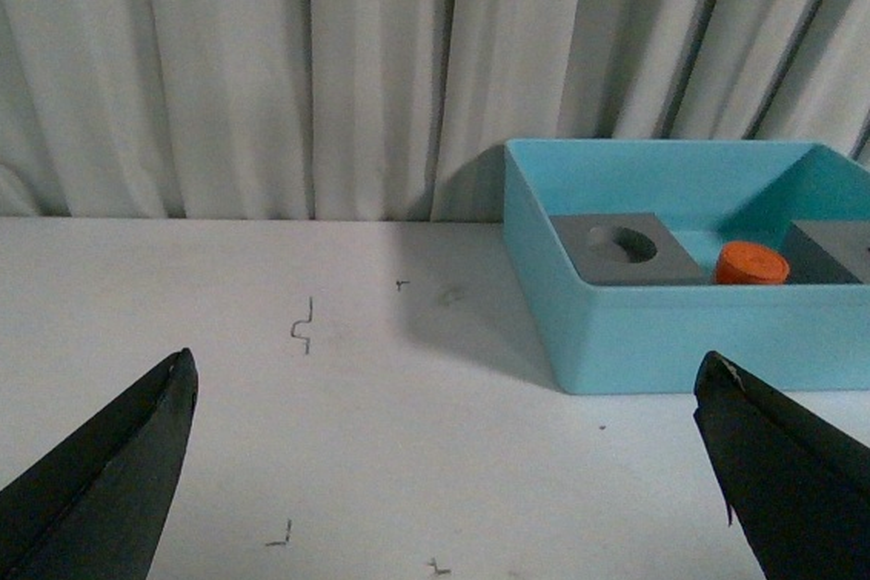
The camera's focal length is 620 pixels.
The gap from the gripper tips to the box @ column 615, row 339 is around 34 cm.
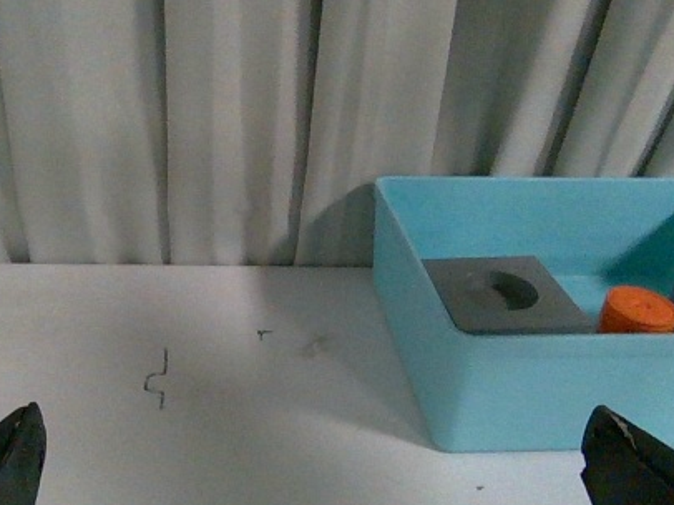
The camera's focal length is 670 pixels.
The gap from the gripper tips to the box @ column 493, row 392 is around 34 cm.
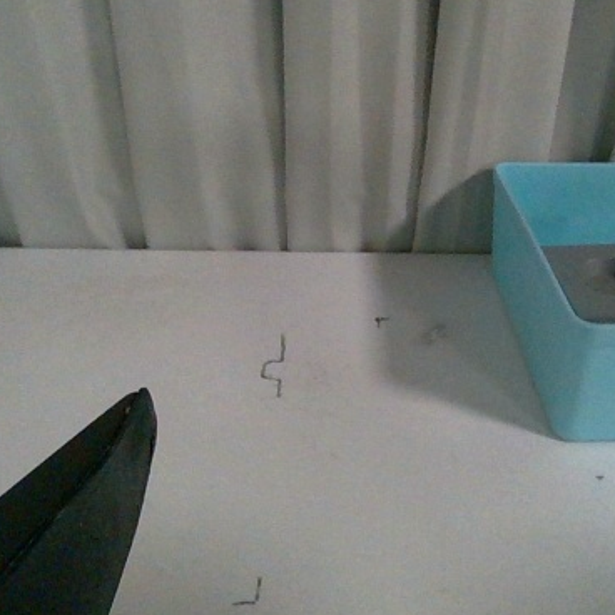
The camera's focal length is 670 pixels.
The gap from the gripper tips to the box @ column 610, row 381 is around 34 cm.
